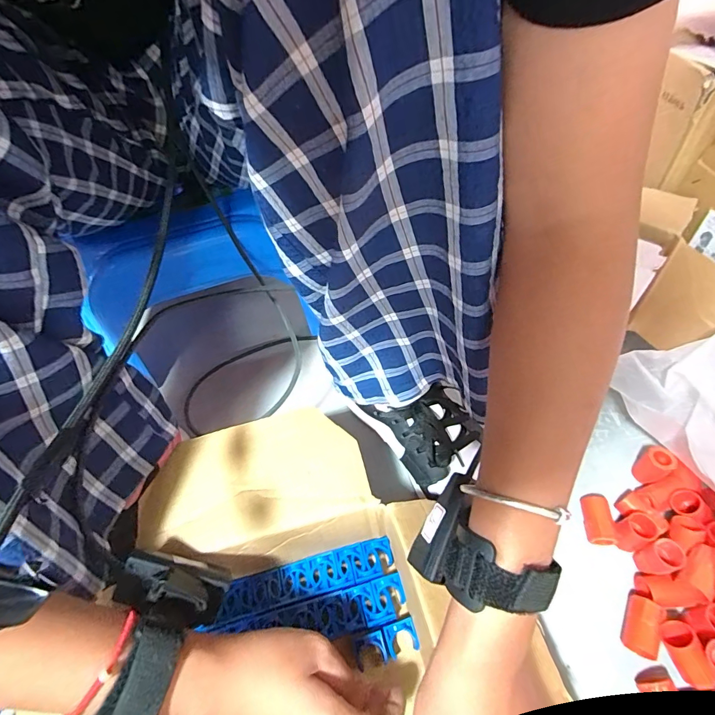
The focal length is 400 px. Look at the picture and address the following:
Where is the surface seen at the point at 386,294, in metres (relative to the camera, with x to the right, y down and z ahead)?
(0.019, -0.043, 0.269)

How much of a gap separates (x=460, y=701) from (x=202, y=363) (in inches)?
18.97

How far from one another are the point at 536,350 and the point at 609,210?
0.068 metres

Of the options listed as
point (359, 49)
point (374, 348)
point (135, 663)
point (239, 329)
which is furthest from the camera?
point (239, 329)

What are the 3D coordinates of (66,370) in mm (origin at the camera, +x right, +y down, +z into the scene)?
(-171, 7, 234)

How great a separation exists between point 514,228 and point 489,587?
0.178m

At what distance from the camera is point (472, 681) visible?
20.3 cm

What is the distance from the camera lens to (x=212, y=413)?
48.1 centimetres

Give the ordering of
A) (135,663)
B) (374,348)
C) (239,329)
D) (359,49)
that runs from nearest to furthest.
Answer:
(359,49) → (135,663) → (374,348) → (239,329)

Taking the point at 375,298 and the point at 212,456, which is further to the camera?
the point at 212,456

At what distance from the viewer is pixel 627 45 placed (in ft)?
0.440

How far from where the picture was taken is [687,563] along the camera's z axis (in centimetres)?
32.1

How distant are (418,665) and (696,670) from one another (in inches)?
7.98

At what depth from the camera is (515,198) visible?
0.190 m

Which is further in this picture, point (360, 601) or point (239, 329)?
point (239, 329)

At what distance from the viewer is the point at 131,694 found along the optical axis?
202 mm

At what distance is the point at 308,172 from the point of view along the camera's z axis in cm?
20.2

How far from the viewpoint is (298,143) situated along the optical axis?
0.620 feet

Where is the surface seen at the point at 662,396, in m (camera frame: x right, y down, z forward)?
(0.261, 0.033, 0.341)

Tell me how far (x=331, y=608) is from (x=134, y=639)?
0.550ft

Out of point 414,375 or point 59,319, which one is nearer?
point 59,319

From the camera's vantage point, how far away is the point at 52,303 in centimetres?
20.8
